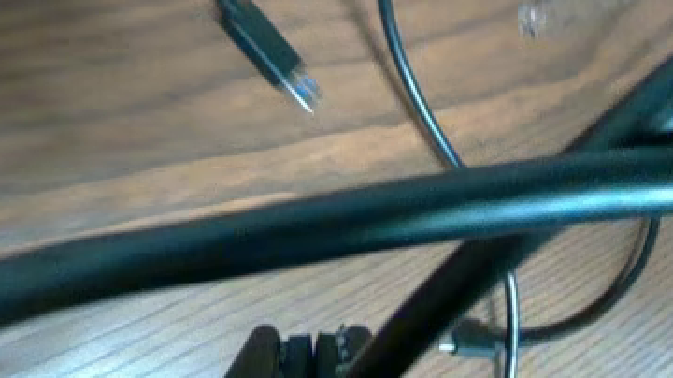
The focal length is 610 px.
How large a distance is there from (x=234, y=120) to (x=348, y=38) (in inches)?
2.19

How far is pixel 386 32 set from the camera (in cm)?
23.1

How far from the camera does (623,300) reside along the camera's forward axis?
293 mm

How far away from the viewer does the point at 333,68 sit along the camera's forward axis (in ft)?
0.722

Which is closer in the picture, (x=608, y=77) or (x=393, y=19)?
(x=393, y=19)

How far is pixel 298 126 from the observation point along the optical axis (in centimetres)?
21.2

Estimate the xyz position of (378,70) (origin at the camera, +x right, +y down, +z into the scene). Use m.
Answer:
(0.016, -0.045, 0.230)

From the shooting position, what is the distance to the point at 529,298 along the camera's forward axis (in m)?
0.264

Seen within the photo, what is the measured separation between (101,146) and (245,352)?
0.118 m

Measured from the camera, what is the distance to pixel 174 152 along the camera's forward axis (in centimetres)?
19.1

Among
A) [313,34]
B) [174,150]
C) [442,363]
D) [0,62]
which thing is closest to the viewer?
[0,62]

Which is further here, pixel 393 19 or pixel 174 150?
pixel 393 19

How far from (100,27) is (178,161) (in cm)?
4.8

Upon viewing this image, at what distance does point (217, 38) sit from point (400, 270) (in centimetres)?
10.8

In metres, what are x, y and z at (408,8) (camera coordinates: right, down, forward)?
(0.028, -0.072, 0.238)

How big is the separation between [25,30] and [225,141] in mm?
68

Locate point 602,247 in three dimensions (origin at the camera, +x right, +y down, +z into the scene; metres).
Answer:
(0.123, 0.027, 0.287)

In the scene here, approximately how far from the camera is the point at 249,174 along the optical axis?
0.203m

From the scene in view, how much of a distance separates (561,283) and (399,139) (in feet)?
0.341

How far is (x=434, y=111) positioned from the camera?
242mm

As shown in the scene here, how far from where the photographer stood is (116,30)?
0.183 metres

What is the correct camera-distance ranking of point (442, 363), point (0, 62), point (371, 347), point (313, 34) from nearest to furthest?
point (371, 347), point (0, 62), point (313, 34), point (442, 363)

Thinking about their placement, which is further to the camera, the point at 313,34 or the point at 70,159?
the point at 313,34
